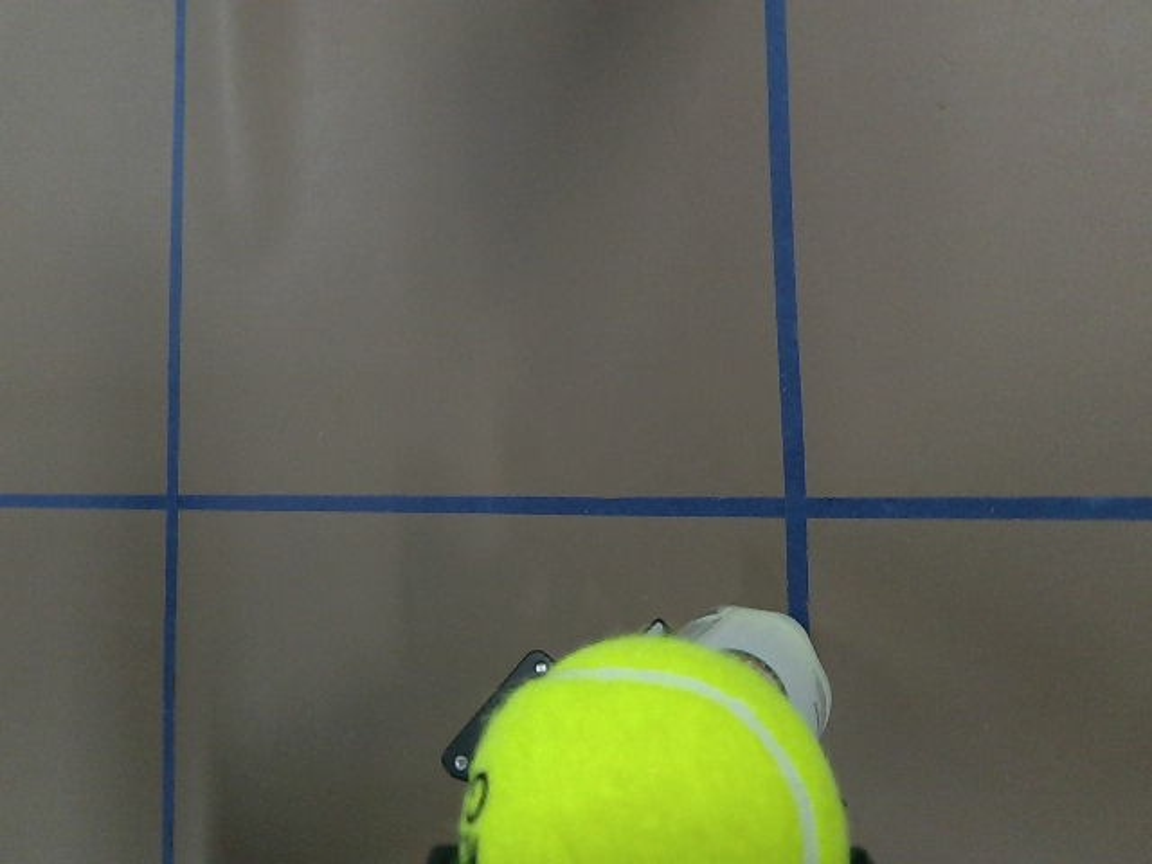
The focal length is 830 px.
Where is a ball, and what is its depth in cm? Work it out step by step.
Location: (654, 751)
Opposite edges: (477, 749), (821, 749)
Apparent span = 821 - 477 = 344 px
True span ≈ 5.9 cm
Distance = focal length * true span / apparent span = 830 * 5.9 / 344 = 14.2 cm
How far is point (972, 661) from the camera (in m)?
0.369
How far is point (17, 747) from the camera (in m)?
0.590
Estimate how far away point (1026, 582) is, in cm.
36.3
